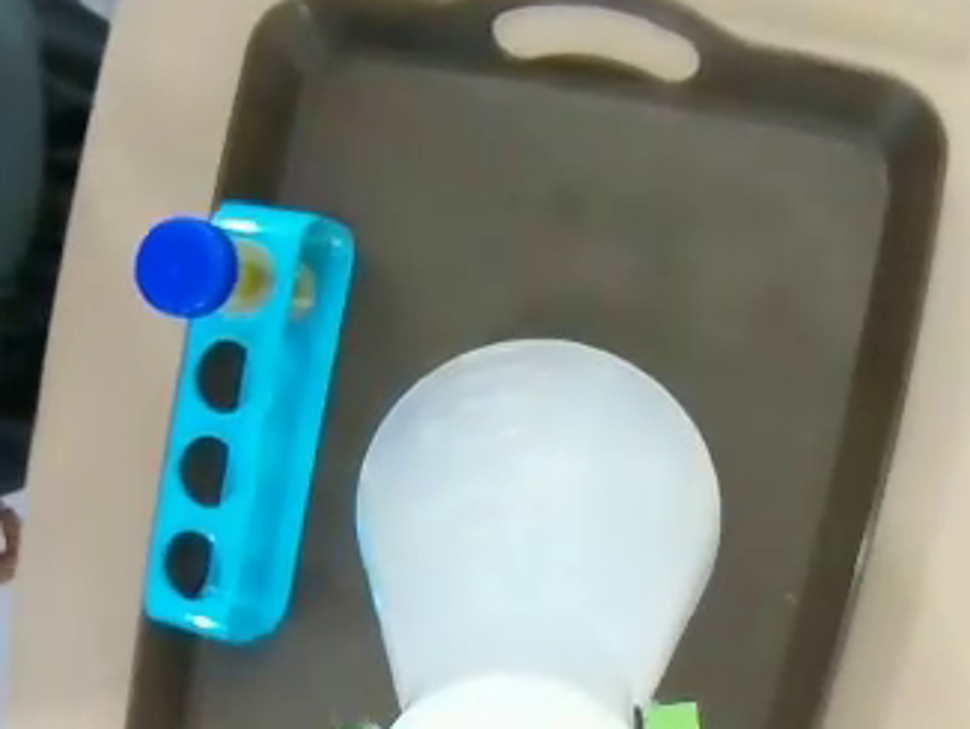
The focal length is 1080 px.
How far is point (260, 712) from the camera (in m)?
0.482
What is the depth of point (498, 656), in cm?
13.9
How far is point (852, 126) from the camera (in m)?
0.388
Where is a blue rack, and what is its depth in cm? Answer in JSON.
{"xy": [239, 456], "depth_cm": 41.2}
